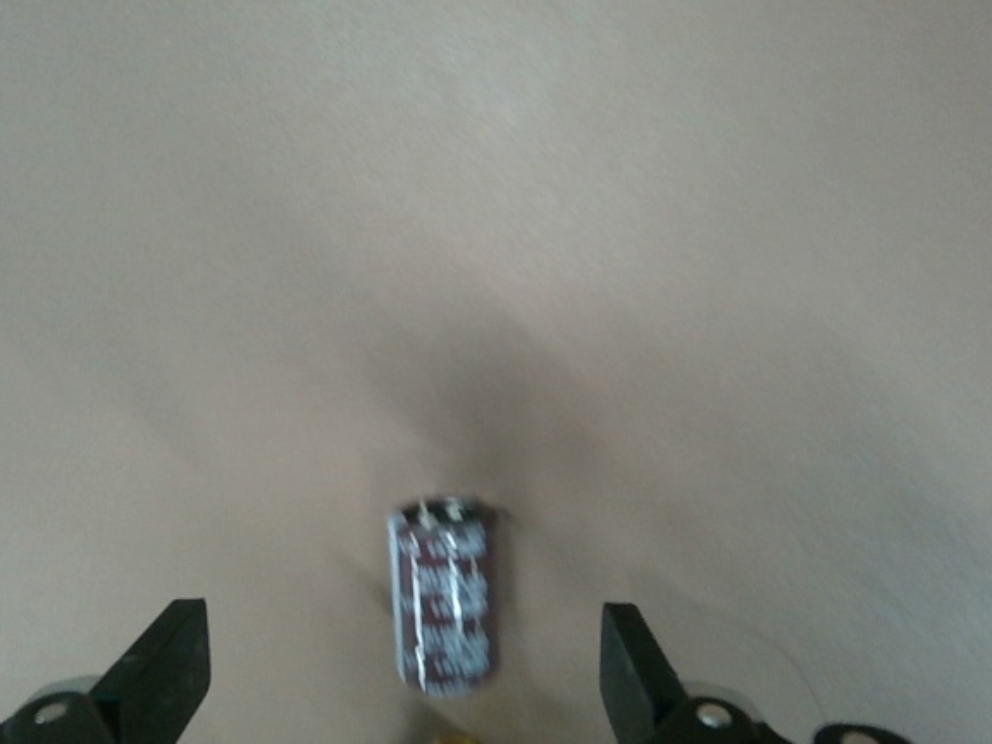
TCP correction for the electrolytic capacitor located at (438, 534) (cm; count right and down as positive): [+0.8, -2.2]
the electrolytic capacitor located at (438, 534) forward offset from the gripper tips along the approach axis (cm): 1.3
